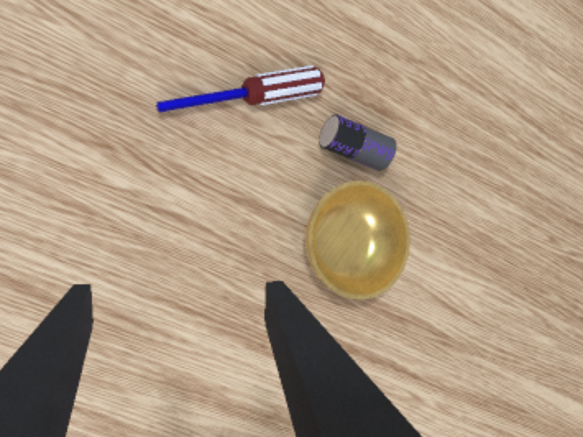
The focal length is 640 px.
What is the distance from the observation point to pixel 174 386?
42.0cm

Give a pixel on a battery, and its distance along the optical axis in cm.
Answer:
(357, 143), 46.5 cm

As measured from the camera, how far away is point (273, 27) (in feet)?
1.526

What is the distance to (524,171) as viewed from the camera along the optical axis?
0.572 metres

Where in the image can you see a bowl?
[358, 240]

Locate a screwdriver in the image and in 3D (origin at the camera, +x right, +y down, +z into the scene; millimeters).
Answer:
(260, 89), at (-22, -87, 436)

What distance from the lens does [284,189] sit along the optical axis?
464mm

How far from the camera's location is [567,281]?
0.590 meters

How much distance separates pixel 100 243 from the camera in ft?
1.312

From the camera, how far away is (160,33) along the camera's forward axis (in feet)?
1.392
